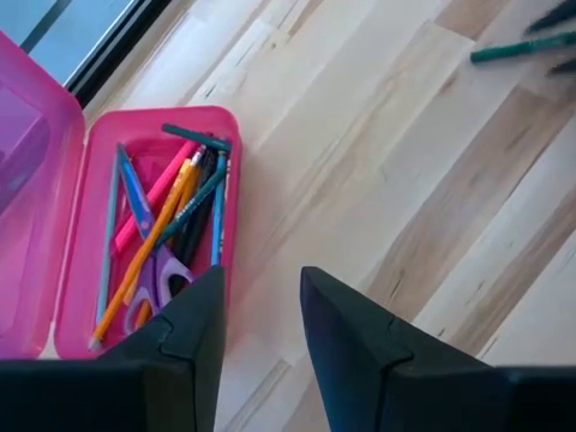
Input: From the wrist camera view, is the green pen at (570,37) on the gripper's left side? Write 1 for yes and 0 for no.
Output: 0
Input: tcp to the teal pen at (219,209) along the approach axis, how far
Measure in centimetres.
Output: 21.1 cm.
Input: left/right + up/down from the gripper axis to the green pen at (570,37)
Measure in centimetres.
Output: 24.8 cm to the right, then 8.6 cm up.
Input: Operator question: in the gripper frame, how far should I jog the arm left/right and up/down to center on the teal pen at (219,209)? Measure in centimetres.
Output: 2.3 cm to the left, then 4.8 cm down.
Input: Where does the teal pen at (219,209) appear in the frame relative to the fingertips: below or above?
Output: Above.
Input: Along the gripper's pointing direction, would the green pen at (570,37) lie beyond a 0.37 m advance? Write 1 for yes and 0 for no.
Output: 0
